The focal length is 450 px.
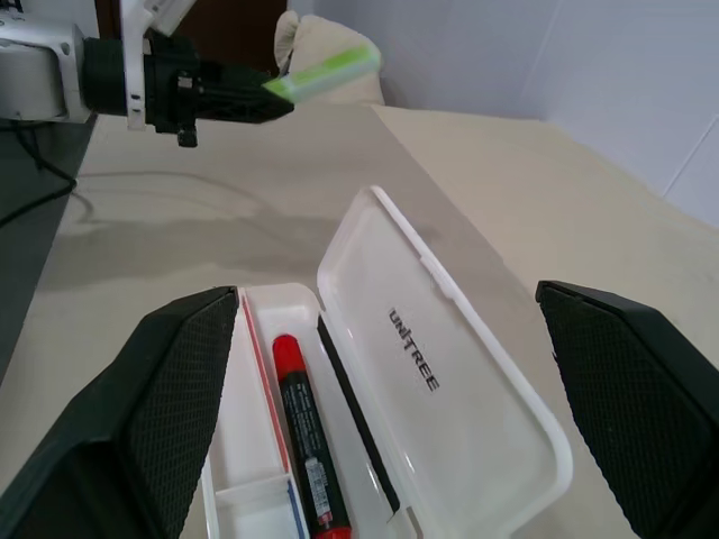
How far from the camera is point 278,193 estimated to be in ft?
1.45

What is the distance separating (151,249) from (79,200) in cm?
9.5

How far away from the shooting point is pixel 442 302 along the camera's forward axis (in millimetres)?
215

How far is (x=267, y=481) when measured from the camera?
0.684 feet

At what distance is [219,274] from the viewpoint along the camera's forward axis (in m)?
0.33

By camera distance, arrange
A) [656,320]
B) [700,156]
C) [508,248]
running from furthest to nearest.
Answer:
[700,156]
[508,248]
[656,320]

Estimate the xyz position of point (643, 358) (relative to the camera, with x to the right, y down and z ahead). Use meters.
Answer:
(0.045, 0.014, 0.068)

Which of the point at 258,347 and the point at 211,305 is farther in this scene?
the point at 258,347

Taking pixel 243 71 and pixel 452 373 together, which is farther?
pixel 243 71

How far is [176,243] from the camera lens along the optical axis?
35.1 cm

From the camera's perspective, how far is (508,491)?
0.559ft

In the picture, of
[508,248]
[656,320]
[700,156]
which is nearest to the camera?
[656,320]

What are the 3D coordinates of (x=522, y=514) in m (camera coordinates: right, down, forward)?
(0.062, 0.090, 0.162)

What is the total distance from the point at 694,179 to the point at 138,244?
75.3 cm

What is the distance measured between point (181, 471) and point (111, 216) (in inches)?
13.75

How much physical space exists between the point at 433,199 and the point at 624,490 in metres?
0.45

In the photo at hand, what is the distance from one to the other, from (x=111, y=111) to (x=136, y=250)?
0.10 m

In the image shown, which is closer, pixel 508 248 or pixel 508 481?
pixel 508 481

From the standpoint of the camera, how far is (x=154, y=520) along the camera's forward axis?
0.06 meters

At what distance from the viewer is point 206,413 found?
8.1 cm

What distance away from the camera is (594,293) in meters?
0.09

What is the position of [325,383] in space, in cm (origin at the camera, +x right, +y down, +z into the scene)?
(-1.7, 6.8, 26.8)

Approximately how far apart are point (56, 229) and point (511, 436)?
34.9 cm
